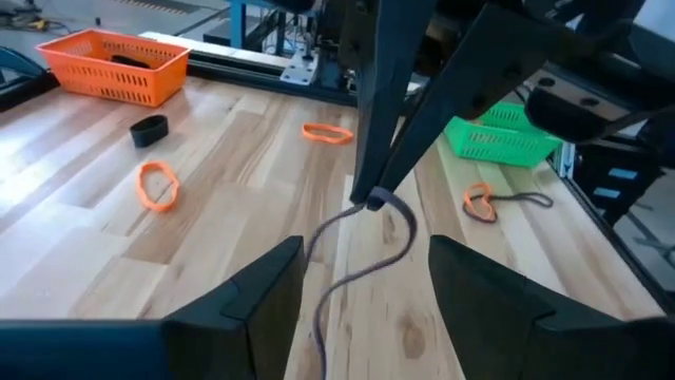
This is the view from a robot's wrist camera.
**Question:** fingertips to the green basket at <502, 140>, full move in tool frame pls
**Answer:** right: 8.4 in / down: 1.5 in / forward: 14.7 in

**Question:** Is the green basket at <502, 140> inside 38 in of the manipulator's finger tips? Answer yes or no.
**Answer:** yes

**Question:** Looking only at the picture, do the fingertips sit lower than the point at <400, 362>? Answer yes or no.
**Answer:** no

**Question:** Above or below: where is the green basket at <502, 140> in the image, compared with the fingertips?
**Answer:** above

